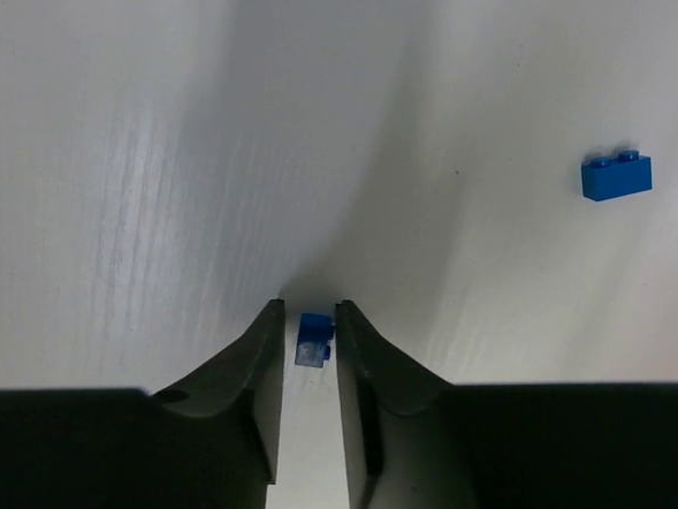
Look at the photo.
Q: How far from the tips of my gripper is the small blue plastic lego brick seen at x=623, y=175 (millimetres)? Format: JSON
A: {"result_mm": 101}
